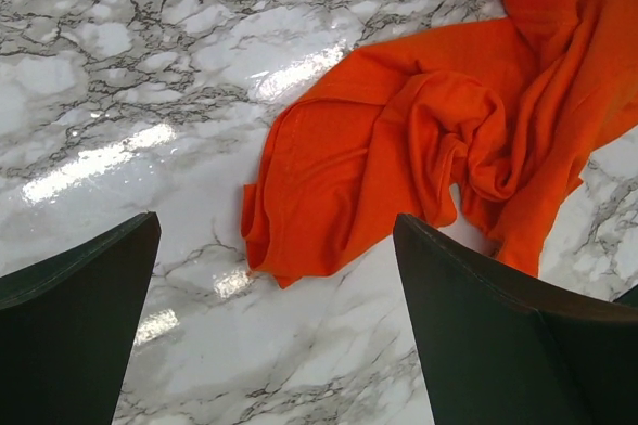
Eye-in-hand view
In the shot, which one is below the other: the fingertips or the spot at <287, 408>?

The spot at <287, 408>.

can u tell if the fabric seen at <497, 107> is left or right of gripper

Right.

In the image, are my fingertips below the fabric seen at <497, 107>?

Yep.

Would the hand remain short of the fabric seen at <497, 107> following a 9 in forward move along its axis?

nope

